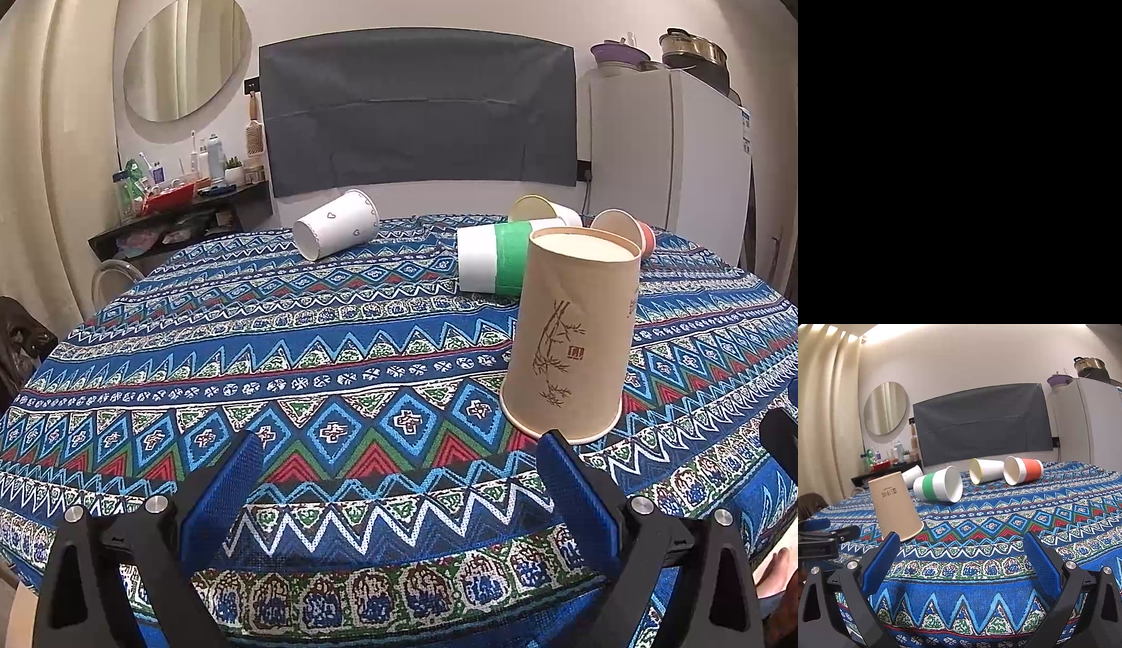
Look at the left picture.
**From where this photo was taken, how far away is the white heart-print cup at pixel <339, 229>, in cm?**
38 cm.

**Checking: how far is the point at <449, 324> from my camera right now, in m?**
0.25 m.

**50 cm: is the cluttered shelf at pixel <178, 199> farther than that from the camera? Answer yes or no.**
Yes.

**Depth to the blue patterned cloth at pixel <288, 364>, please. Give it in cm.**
21 cm.

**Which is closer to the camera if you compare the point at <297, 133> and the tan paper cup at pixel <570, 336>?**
The tan paper cup at pixel <570, 336>.

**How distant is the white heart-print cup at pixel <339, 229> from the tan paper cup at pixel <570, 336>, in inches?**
13 in.

